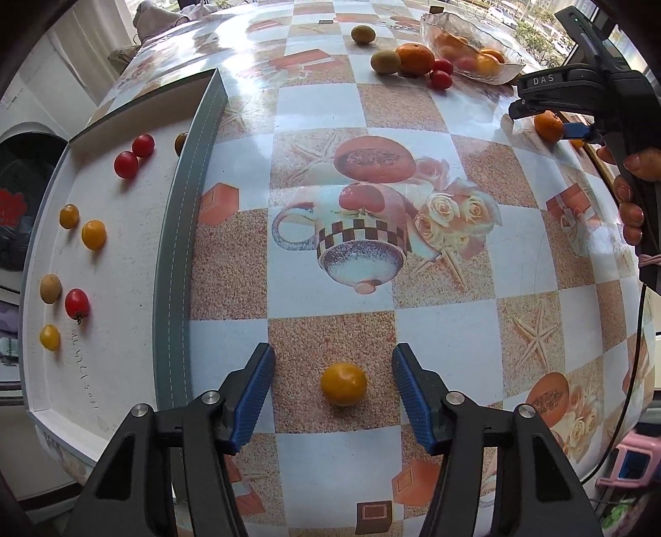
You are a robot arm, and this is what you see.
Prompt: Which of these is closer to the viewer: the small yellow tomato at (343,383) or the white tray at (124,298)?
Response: small yellow tomato

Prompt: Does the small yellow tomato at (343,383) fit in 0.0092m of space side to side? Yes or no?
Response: No

